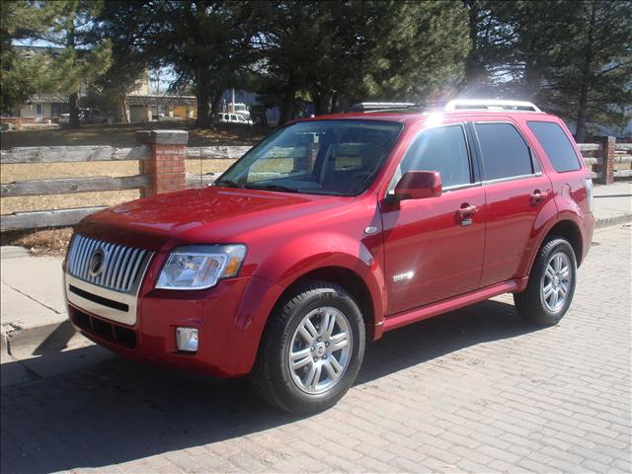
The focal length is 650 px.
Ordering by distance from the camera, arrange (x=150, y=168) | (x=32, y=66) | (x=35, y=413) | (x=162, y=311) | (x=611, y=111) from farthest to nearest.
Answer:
1. (x=611, y=111)
2. (x=32, y=66)
3. (x=150, y=168)
4. (x=35, y=413)
5. (x=162, y=311)

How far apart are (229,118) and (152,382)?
5686 cm

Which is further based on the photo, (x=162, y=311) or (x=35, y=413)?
(x=35, y=413)

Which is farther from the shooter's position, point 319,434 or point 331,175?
point 331,175

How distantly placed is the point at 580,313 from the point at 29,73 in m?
17.2

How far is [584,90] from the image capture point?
34.3m

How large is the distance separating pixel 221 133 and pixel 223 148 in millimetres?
26070

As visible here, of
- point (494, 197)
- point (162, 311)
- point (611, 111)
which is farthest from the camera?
point (611, 111)

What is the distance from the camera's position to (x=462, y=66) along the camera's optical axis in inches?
1153

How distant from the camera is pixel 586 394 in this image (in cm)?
459

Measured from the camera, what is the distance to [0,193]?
25.1 feet

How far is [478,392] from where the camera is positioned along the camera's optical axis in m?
4.58

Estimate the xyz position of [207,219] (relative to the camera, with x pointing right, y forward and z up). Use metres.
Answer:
(-0.66, 3.97, 0.11)

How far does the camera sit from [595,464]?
3.62 meters

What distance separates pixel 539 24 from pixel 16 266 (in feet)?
102

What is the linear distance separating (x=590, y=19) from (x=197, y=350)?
34579 millimetres

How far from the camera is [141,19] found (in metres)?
28.2

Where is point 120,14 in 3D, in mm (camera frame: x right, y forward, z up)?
(-8656, 28922, 9883)

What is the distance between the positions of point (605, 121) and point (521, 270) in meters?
33.9

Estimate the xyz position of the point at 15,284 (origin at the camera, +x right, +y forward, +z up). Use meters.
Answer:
(-3.18, 6.90, -0.51)

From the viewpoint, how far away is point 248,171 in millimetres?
5438

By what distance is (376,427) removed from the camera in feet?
13.2

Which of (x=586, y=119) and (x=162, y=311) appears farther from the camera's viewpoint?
(x=586, y=119)
